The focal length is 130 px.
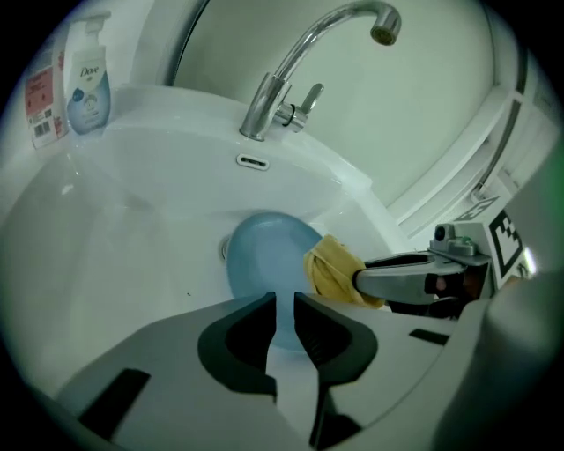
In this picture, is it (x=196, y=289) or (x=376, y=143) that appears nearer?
(x=196, y=289)

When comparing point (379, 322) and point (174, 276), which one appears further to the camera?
point (174, 276)

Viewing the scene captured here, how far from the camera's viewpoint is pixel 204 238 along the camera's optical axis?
0.675 feet

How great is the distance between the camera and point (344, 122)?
1.318ft

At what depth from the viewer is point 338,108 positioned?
1.161 feet

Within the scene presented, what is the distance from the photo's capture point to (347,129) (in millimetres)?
425

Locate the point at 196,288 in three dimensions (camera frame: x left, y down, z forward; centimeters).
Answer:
(12.8, 9.1, 16.5)

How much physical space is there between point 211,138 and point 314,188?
21.8cm

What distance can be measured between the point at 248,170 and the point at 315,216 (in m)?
0.221

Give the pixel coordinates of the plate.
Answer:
[264, 260]

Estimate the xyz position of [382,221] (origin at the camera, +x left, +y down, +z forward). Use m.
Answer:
(-0.306, -0.017, 0.359)

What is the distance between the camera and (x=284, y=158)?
8.50 inches

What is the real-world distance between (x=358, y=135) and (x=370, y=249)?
0.478m

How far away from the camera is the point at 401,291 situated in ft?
0.287

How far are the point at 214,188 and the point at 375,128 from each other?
676mm

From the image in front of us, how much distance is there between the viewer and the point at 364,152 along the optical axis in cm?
53.5

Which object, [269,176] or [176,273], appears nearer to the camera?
[176,273]

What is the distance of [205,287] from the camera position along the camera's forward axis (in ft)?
0.566
